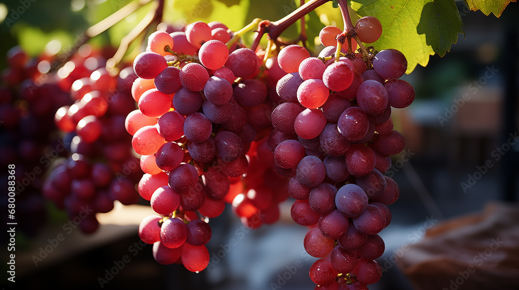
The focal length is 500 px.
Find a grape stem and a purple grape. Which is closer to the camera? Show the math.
Grape stem: pixel (243, 32), depth ≈ 34.7 cm
Purple grape: pixel (351, 200), depth ≈ 28.7 cm
Depths: 28.7 < 34.7
Closer: purple grape
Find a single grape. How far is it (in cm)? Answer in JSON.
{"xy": [372, 97], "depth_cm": 27.7}
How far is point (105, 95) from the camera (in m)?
0.465
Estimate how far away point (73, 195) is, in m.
0.480
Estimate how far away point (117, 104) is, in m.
0.453
